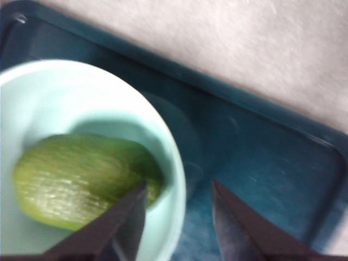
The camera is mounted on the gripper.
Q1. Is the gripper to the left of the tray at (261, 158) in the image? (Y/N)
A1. Y.

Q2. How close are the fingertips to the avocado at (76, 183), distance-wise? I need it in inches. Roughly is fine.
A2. It's 2 in.

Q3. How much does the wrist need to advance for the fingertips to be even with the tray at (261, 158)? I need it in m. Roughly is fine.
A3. I'd say 0.03 m.

